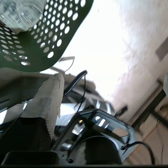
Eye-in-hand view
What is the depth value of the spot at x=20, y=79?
approximately 26.5 in
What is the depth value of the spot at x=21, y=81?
approximately 26.3 in
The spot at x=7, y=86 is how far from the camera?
approximately 26.2 in
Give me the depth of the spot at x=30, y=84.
approximately 26.1 in
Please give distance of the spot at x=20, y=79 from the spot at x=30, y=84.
approximately 2.0 in
